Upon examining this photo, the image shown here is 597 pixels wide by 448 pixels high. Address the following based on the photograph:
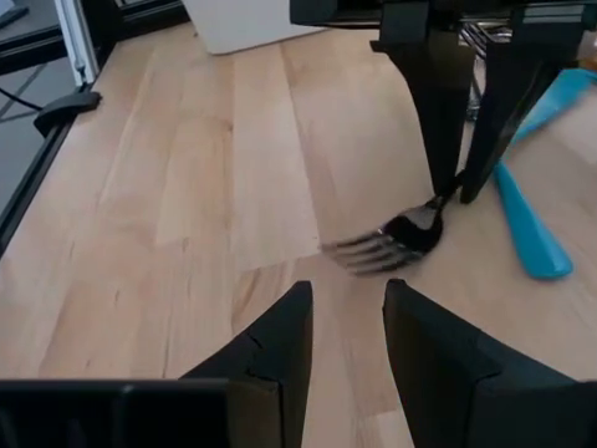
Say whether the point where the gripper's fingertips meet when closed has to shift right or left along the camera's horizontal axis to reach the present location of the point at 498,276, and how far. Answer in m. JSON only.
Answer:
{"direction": "right", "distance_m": 0.068}

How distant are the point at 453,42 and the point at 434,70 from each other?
0.078ft

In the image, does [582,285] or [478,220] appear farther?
[478,220]

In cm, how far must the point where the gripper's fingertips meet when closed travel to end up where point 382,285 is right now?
7.0

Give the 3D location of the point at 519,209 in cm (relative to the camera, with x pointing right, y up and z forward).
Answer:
(10.2, 0.7, 18.2)

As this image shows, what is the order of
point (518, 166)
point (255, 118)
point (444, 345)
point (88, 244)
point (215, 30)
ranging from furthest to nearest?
1. point (215, 30)
2. point (255, 118)
3. point (88, 244)
4. point (518, 166)
5. point (444, 345)

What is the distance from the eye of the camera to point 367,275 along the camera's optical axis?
0.592ft

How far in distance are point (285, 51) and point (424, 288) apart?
11.12 inches

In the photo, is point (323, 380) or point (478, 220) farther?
point (478, 220)

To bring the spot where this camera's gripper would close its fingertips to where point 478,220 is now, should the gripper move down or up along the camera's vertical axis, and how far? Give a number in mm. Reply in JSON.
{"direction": "up", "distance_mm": 21}

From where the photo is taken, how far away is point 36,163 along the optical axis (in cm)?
32.8

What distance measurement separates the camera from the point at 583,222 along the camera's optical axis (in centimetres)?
17.2

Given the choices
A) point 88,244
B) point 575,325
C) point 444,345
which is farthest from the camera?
point 88,244

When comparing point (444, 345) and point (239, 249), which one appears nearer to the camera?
point (444, 345)

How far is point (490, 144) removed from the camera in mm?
177

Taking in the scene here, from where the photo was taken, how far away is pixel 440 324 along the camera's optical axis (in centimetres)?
7.8

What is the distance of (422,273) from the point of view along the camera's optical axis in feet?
0.571

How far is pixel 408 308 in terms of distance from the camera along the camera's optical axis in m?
0.086

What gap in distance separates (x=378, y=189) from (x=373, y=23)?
8.4 cm

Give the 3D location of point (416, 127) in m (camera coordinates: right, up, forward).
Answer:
(0.073, 0.060, 0.247)

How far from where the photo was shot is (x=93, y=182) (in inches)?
11.45

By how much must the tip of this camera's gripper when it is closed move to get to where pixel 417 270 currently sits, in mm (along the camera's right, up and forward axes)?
(37, -1, 67)

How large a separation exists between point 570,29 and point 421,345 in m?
0.137

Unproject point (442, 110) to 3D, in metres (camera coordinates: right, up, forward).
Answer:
(0.069, 0.054, 0.190)

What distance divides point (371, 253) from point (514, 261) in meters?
0.061

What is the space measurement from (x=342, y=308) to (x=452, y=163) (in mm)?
93

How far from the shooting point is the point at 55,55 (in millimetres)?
503
